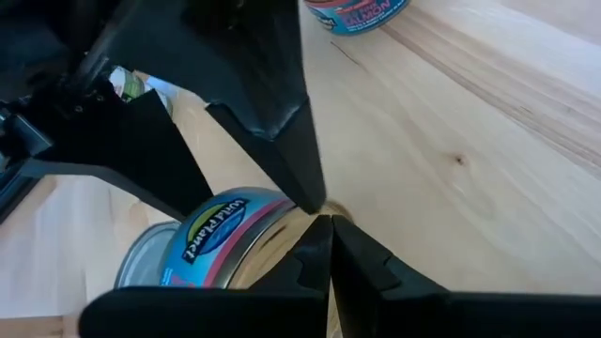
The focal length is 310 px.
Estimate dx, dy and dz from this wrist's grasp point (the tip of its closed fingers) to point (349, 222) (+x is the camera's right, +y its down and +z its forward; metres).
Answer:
(0.004, -0.004, -0.017)

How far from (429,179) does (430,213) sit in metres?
0.017

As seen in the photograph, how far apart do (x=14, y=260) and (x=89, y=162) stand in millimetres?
398

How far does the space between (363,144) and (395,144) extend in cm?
1.8

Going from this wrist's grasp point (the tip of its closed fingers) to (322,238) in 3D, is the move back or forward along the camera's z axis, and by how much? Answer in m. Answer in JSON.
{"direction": "back", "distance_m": 0.029}

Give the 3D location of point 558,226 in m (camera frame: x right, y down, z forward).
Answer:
(0.099, 0.021, 0.117)

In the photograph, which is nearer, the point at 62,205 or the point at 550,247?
the point at 550,247

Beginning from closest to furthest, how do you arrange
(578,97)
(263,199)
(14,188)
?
(263,199) < (578,97) < (14,188)

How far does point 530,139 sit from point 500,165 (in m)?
0.016

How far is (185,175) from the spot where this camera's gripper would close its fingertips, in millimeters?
69

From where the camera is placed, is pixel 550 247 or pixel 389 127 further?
pixel 389 127

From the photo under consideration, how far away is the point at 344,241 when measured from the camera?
8.0 cm

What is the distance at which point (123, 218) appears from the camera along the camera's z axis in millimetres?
281

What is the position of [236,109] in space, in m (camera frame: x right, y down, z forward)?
(-0.017, -0.016, 0.078)

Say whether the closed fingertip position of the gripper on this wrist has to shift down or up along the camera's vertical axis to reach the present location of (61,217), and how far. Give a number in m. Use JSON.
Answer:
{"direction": "down", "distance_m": 0.033}

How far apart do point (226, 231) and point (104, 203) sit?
27.9cm

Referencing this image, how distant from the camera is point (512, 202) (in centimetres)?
12.7

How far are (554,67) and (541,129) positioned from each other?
31mm

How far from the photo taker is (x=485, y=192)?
13.4 cm

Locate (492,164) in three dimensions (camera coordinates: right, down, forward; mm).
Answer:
(85, -3, 136)

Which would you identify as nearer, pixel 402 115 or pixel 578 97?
pixel 578 97

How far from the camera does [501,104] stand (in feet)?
0.464

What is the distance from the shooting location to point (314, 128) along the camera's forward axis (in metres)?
0.088

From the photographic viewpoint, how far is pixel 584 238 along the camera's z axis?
0.368 feet

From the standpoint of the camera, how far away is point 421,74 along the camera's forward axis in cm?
16.8

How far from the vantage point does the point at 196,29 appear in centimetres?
6.2

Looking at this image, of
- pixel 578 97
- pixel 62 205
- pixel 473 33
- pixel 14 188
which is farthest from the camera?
pixel 14 188
